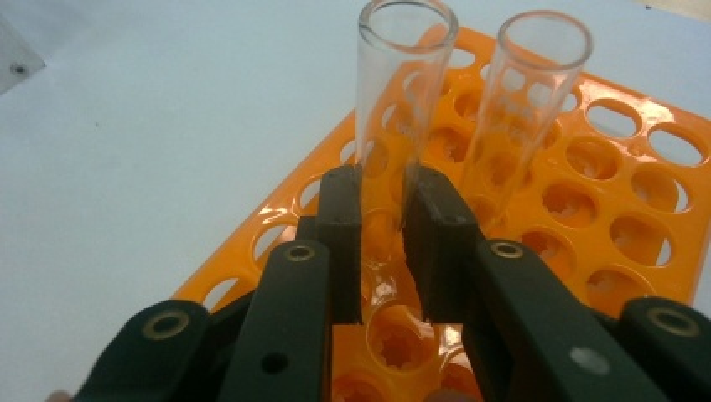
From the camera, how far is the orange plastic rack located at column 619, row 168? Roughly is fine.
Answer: 13 centimeters
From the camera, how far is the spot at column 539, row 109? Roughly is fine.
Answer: 7 centimeters
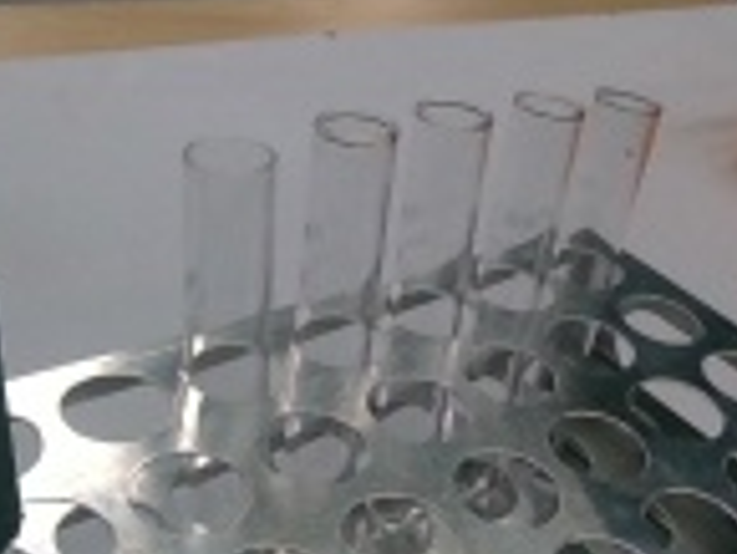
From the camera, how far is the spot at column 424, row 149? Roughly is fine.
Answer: 21 centimeters
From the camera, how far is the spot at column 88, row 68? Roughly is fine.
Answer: 47 centimeters
